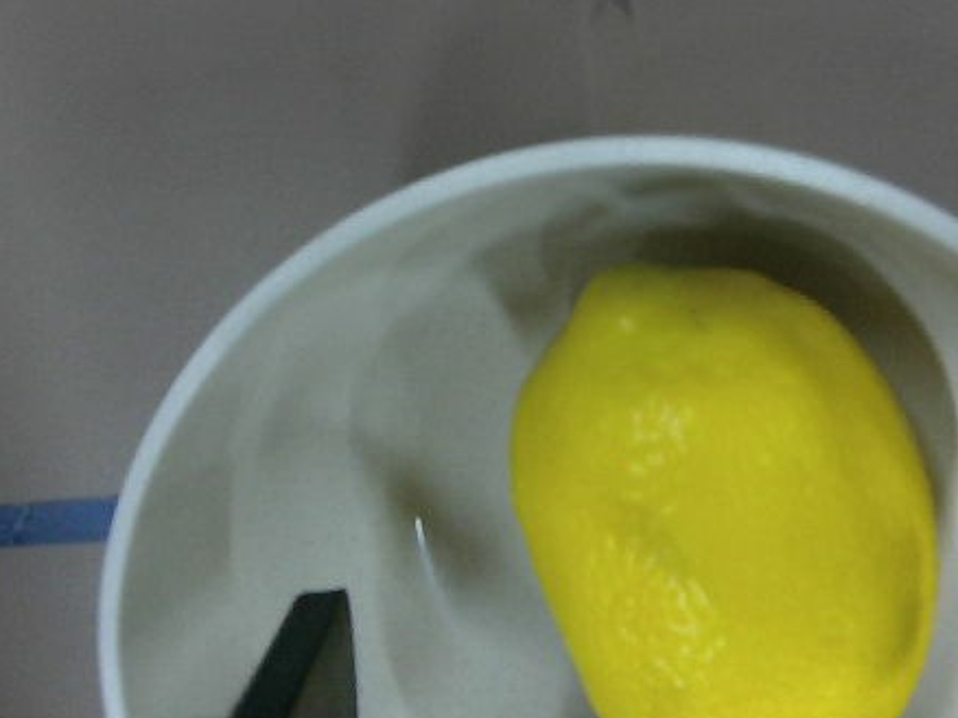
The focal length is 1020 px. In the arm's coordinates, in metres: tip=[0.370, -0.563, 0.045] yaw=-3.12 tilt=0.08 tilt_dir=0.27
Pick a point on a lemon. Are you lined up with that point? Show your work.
Lemon: at (727, 517)
Going straight down, the gripper lands at: (652, 609)
Offset right in the picture ≈ 0.011 m
Offset up in the picture ≈ 0.018 m
Picture right, in the arm's axes = (cos(yaw), sin(yaw)) = (cos(-3.12), sin(-3.12)) = (-1.000, -0.022)
Picture up, in the arm's axes = (-sin(yaw), cos(yaw)) = (0.022, -1.000)
Move = offset right · picture right + offset up · picture up = 0.011 · (-1.000, -0.022) + 0.018 · (0.022, -1.000) = (-0.011, -0.018) m
Target = tip + move = (0.370, -0.563) + (-0.011, -0.018) = (0.359, -0.581) m
Length of the move = √((-0.011)² + (-0.018)²) = 0.021 m
Lined up (within 0.02 m)? 0.021 ≥ 0.02, so no
